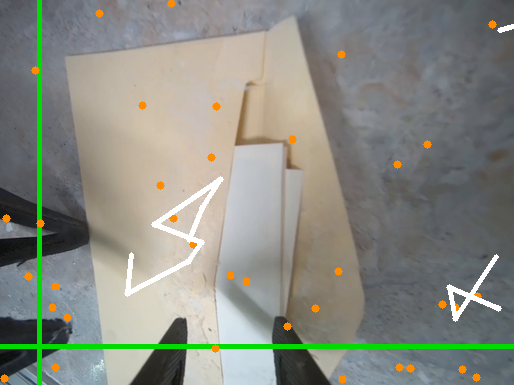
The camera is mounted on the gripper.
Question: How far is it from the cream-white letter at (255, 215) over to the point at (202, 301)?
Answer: 5.8 cm

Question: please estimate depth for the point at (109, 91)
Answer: 10.8 cm

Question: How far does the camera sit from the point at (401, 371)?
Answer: 10.8 cm

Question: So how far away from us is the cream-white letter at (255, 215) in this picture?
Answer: 10.2 cm

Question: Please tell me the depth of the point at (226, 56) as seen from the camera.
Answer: 9.6 cm

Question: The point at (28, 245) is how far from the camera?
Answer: 10.7 cm

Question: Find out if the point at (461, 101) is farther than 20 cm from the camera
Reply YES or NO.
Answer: NO

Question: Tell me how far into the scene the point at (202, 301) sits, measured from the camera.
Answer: 11.7 cm

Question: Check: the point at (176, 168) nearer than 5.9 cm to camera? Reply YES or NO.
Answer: NO

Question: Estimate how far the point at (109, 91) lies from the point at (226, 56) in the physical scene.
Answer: 6.6 cm

